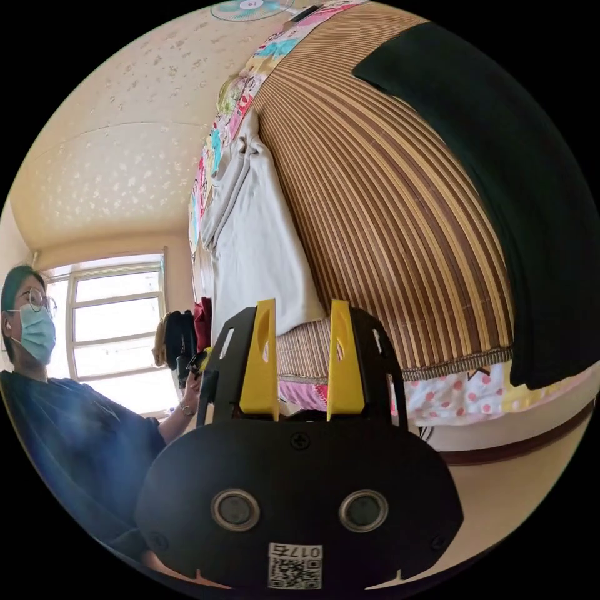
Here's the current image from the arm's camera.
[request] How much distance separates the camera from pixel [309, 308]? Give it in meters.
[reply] approx. 0.207 meters
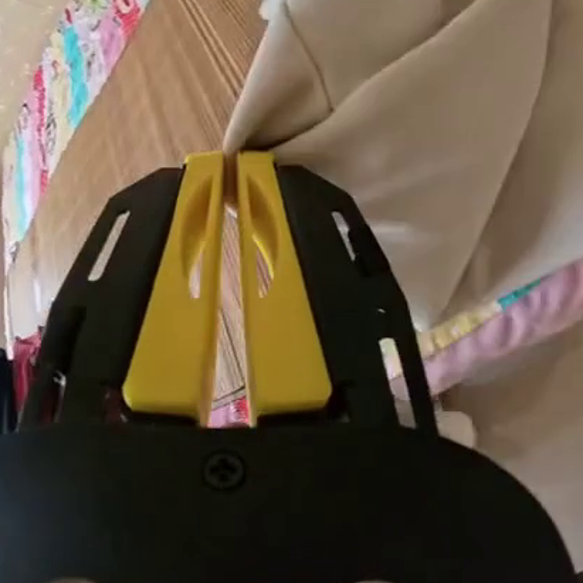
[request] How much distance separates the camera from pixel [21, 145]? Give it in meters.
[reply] approx. 1.497 meters
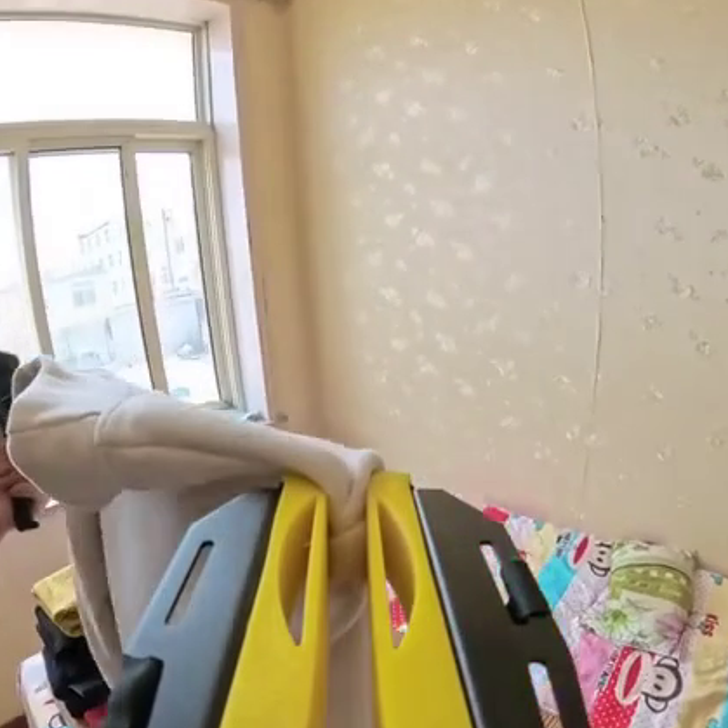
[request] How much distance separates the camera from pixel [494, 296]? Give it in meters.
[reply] approx. 1.700 meters
